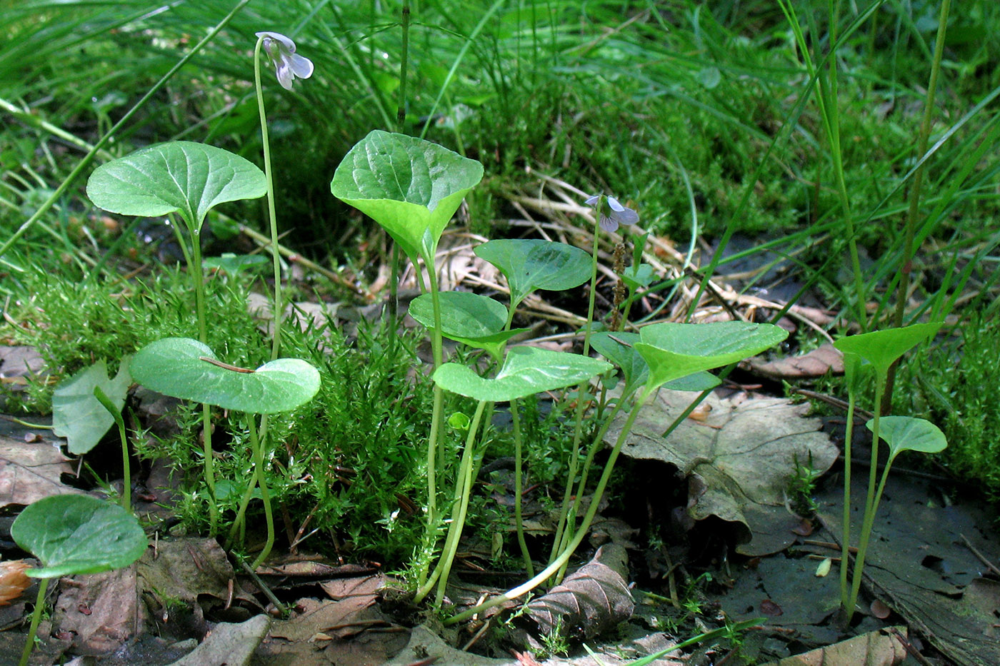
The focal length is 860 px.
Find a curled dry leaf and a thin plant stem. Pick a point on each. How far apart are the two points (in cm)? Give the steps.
Curled dry leaf: at (584, 601), depth ~ 19.2 cm
Thin plant stem: at (580, 398), depth ~ 20.5 cm
Offset across the image ~ 4.5 cm
Depth offset = 20.5 - 19.2 = 1.3 cm
Straight-line distance = sqrt(offset across the image**2 + depth offset**2) = sqrt(4.5**2 + 1.3**2) = 4.7 cm
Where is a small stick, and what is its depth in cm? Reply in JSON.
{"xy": [261, 585], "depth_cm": 19.3}
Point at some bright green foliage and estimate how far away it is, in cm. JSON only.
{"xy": [224, 382], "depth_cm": 16.2}
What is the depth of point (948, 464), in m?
0.253
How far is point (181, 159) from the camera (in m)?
0.196
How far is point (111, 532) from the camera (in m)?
0.158
